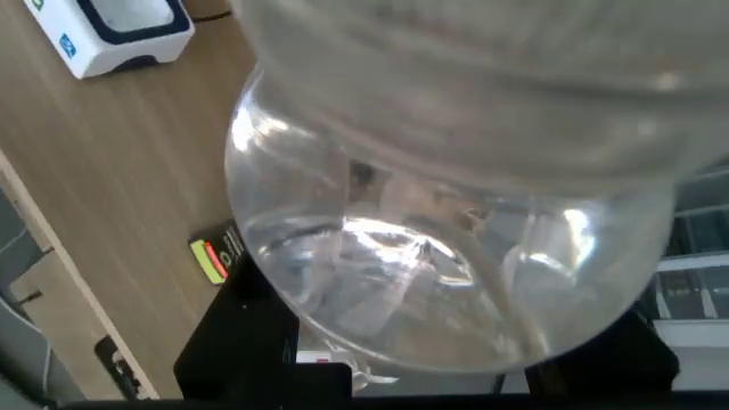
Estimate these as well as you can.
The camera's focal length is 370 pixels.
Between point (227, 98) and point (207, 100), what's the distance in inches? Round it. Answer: 1
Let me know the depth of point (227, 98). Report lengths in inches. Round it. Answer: 18
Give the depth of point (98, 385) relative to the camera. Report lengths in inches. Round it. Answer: 19
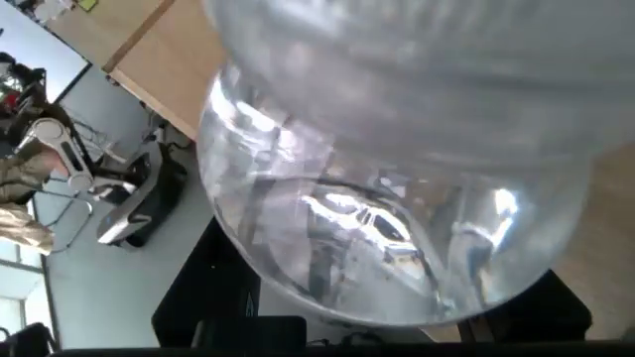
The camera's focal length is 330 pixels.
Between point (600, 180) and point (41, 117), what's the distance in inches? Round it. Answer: 70
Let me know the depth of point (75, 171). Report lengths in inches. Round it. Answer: 58
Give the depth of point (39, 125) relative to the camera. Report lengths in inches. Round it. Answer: 52
